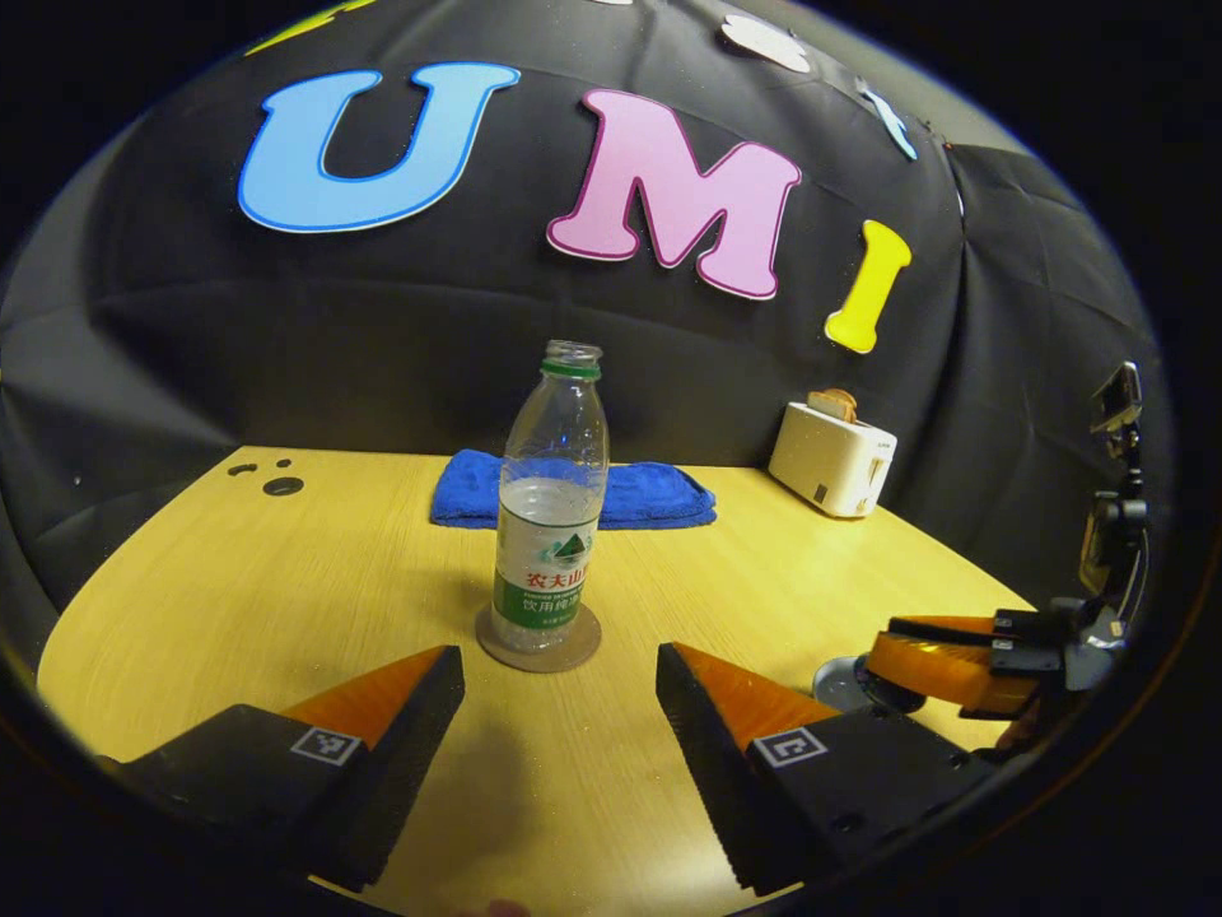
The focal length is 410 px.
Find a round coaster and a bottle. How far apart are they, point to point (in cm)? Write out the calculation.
Round coaster: at (577, 647), depth ≈ 28.3 cm
Bottle: at (554, 469), depth ≈ 21.4 cm
Difference in the image plane ≈ 15.7 cm
Depth difference = 28.3 − 21.4 = 6.9 cm
Distance = √(difference in the image plane² + depth difference²) = √(15.7² + 6.9²) = 17.1 cm
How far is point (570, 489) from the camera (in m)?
0.218
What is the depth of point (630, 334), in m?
0.520
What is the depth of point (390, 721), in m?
0.087
